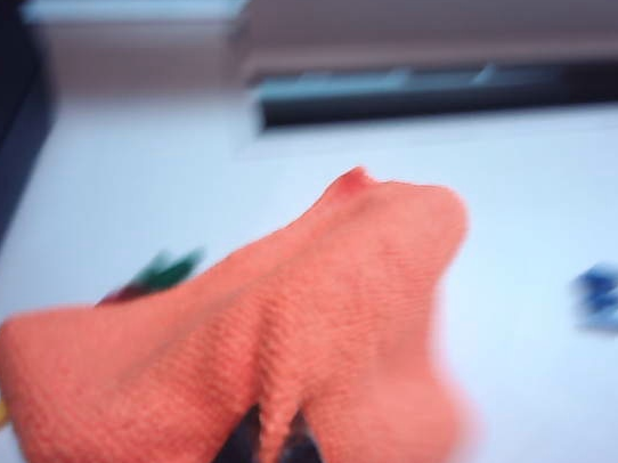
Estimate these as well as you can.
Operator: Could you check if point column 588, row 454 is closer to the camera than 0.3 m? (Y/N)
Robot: Y.
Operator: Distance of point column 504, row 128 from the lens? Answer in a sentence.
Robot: Measured from the camera, point column 504, row 128 is 0.364 m away.
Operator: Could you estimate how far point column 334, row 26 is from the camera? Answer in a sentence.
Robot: The photo places point column 334, row 26 at a depth of 0.380 m.
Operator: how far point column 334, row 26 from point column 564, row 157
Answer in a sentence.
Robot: Point column 564, row 157 lies at a distance from point column 334, row 26 of about 0.188 m.
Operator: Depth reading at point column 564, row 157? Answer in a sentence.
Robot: Point column 564, row 157 sits 0.349 m from the camera.
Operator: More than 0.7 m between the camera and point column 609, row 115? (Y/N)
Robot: N.
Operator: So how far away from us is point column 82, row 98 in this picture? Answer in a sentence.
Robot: Point column 82, row 98 is at a depth of 0.345 m.
